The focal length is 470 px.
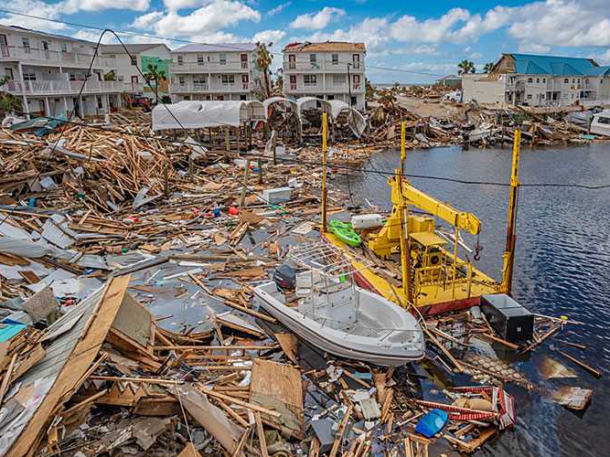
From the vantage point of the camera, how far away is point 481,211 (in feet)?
87.6

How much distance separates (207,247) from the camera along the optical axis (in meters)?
19.4

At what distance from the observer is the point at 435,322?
12883mm

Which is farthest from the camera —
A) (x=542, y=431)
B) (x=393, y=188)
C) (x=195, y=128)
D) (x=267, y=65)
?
(x=267, y=65)

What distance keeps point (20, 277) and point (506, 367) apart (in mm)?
13863

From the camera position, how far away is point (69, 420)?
292 inches

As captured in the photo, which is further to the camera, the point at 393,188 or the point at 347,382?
the point at 393,188

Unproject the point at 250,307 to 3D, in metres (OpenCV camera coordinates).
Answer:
(-1.62, 2.36, 14.27)

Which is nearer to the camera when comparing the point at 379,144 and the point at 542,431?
the point at 542,431

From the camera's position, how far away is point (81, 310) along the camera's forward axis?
1003 cm

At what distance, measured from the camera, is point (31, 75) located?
48.7 m

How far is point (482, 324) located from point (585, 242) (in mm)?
11871

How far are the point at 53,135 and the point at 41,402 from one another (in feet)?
89.9

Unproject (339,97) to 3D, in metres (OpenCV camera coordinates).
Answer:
(4.50, -16.86, 60.68)

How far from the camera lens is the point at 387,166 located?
4267cm

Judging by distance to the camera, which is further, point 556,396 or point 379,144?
point 379,144

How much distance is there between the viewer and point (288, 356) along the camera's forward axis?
38.4 ft

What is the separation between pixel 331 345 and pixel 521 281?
31.3ft

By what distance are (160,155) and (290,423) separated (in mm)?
24459

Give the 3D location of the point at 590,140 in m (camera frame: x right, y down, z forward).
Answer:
(35.09, -10.87, 56.20)

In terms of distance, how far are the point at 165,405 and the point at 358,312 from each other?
5582 mm

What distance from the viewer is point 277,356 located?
463 inches

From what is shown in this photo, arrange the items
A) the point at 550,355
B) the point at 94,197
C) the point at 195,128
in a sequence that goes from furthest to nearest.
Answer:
the point at 195,128 → the point at 94,197 → the point at 550,355
